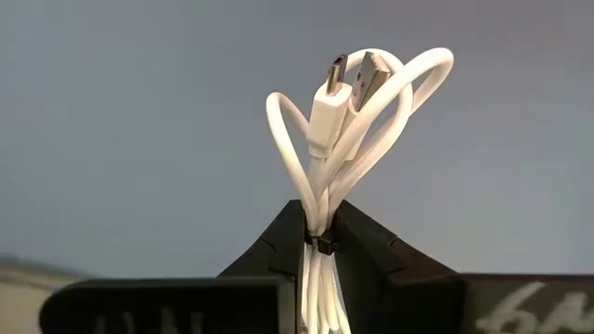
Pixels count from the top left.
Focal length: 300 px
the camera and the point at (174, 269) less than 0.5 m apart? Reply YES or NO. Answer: YES.
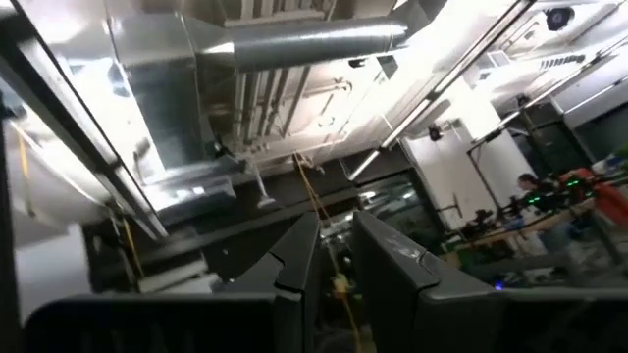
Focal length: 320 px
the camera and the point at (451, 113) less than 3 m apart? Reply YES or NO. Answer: NO.
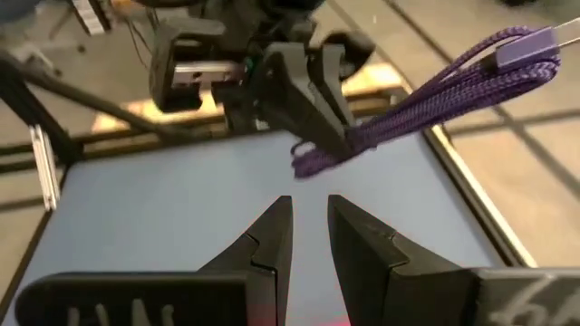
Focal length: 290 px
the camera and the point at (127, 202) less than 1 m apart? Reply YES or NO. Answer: YES.
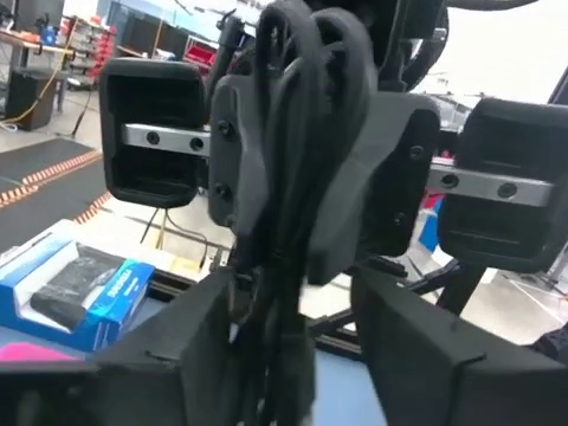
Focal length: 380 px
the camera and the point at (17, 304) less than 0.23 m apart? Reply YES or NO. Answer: NO.
